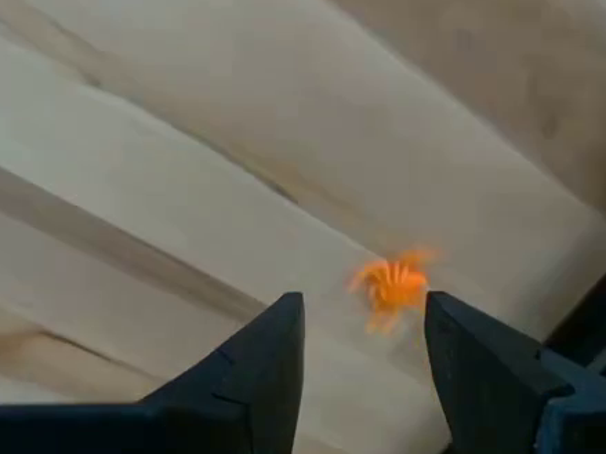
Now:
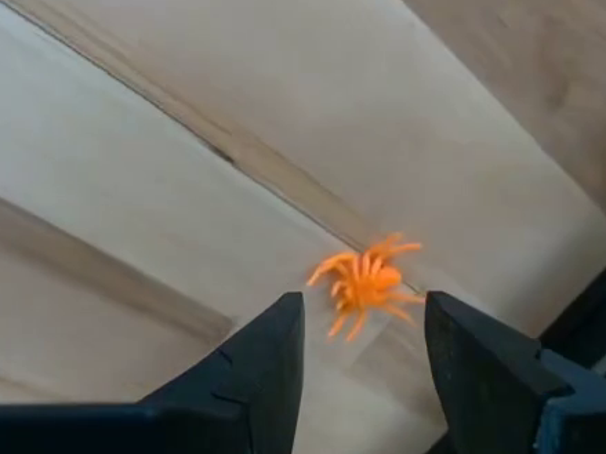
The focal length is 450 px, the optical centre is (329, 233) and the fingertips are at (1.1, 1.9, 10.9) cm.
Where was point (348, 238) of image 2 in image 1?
[379, 250]
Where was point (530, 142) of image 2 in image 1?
[530, 166]
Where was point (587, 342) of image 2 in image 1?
[592, 338]
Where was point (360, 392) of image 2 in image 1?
[399, 379]
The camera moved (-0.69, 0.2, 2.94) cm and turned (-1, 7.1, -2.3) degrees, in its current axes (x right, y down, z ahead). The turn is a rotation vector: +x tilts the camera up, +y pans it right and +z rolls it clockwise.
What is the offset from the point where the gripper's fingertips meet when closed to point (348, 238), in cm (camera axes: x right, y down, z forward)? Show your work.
Match in image 1: (379, 250)
Lens distortion: small
Without the rotation = (379, 250) rotated by (1, -7.1, 2.3) degrees = (322, 243)
Disparity in x = 322 - 348 = -26 px
Pixels from centre = 322 - 329 = -7 px
Depth = (focal length · move right - pixels from centre · move ahead) / disparity = (450 · (-0.69) - (-7) · 2.94) / (-26) = (-310.5 - (-20.58)) / (-26) = -289.92 / (-26) = 11.2 cm
Right of the camera = (x - centre x) · depth / focal length = (348 - 329) · 11.2 / 450 = 0.5 cm
Down from the camera = (y - centre y) · depth / focal length = (238 - 233) · 11.2 / 450 = 0.1 cm
Offset = (right, down, depth) - fingertips = (0.5, 0.1, 11.2) - (1.1, 1.9, 10.9) = (-0.6, -1.8, 0.3) cm
If I closed now, would that point be between the fingertips? maybe
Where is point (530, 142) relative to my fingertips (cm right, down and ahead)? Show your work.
Match in image 1: (530, 166)
Lens distortion: small
Without the rotation = (530, 166) rotated by (1, -7.1, 2.3) degrees = (469, 168)
Disparity in x = 469 - 530 = -61 px
Pixels from centre = 469 - 329 = 140 px
Depth = (focal length · move right - pixels from centre · move ahead) / disparity = (450 · (-0.69) - 140 · 2.94) / (-61) = (-310.5 - 411.6) / (-61) = -722.1 / (-61) = 11.8 cm
Right of the camera = (x - centre x) · depth / focal length = (530 - 329) · 11.8 / 450 = 5.3 cm
Down from the camera = (y - centre y) · depth / focal length = (142 - 233) · 11.8 / 450 = -2.4 cm
Offset = (right, down, depth) - fingertips = (5.3, -2.4, 11.8) - (1.1, 1.9, 10.9) = (4.2, -4.3, 0.9) cm
If I closed now, would that point be between the fingertips? no
